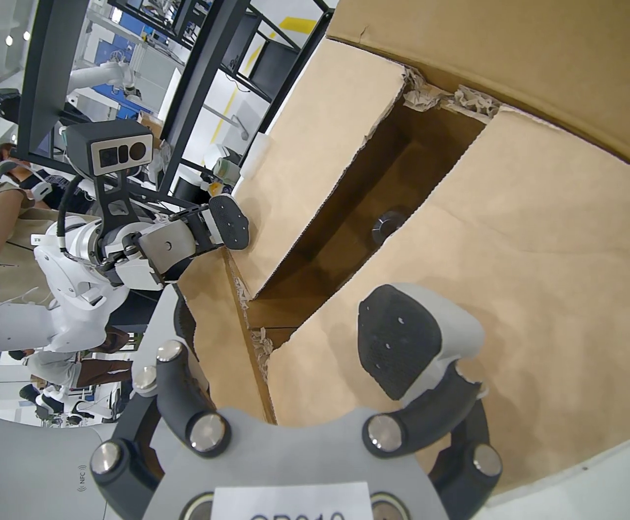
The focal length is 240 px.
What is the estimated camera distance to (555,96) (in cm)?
8.2

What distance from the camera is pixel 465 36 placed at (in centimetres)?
10.9

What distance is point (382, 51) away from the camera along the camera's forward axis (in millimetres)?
151

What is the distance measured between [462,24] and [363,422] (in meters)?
0.182

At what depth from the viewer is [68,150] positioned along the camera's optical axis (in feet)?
0.622

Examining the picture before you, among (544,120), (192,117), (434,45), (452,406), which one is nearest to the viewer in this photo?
(452,406)

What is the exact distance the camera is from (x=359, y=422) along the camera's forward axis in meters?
0.061

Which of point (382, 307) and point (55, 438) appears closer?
point (382, 307)

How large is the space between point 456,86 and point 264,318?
0.237m

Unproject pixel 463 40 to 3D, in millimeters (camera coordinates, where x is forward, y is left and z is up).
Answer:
(110, -79, 111)

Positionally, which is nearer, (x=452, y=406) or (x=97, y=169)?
(x=452, y=406)

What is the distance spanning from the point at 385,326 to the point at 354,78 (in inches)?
6.73

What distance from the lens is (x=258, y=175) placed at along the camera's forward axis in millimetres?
255

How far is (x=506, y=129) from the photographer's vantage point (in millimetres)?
95

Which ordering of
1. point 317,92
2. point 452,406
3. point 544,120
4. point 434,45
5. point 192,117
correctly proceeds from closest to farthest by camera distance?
point 452,406
point 544,120
point 434,45
point 317,92
point 192,117

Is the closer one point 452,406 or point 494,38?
point 452,406

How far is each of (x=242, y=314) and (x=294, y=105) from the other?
0.206 metres

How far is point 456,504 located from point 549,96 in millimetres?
142

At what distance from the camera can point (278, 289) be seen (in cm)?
28.4

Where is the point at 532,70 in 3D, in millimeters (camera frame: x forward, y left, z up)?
(88, -94, 79)

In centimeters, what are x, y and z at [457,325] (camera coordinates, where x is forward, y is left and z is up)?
(7.4, -4.7, -2.2)

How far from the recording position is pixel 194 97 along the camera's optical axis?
61.8cm

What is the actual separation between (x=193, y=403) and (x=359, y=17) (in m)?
0.255
